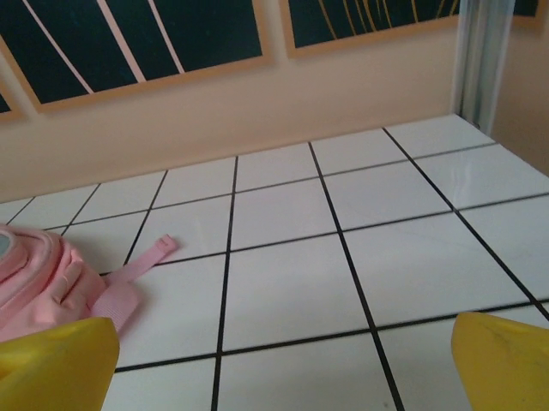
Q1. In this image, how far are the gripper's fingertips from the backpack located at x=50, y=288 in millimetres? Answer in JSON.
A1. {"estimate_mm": 198}

